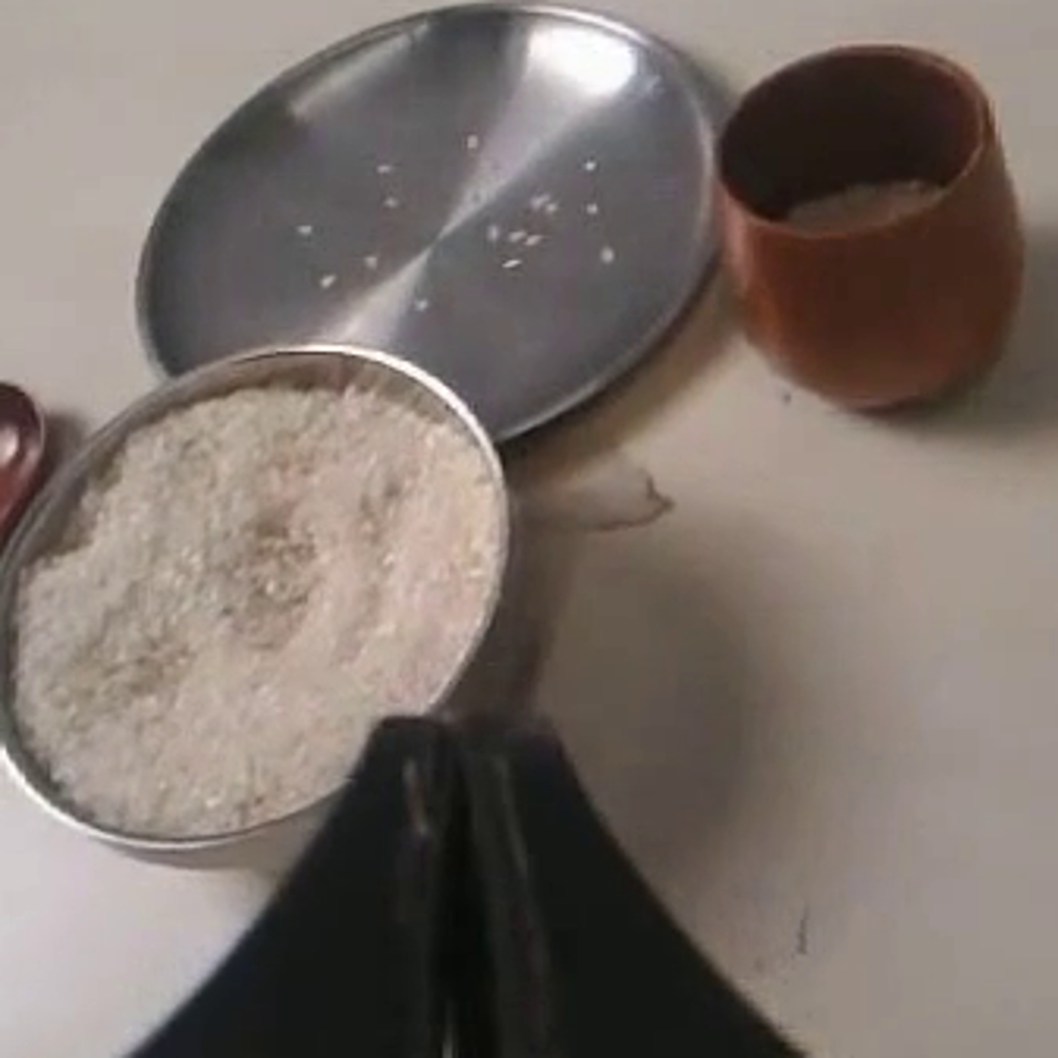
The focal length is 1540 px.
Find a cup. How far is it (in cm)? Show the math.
Pixel: (877, 296)
Edge pixels: (826, 55), (912, 400)
Size in pixels = √((912 − 826)² + (400 − 55)²) = 356 px
Actual size ≈ 9.0 cm
Depth = focal length × actual size / size in pixels = 1540 × 9.0 / 356 = 38.9 cm
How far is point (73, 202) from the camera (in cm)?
59.2
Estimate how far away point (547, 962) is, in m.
0.082
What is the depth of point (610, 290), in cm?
47.1
